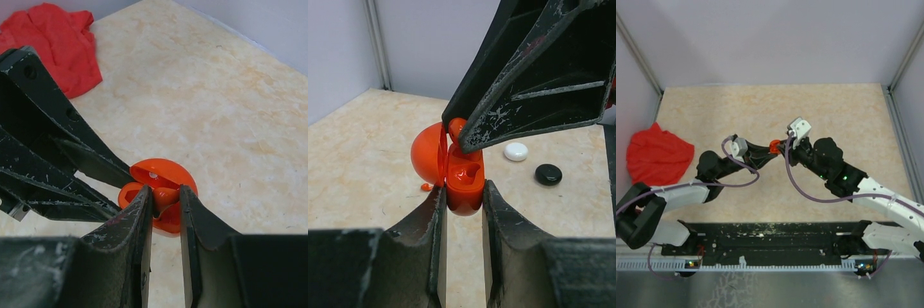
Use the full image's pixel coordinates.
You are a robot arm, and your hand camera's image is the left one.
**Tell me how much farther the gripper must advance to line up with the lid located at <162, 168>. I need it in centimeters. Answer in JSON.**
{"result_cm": 1.2}

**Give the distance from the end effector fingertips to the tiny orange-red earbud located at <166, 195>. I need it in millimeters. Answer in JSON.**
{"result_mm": 6}

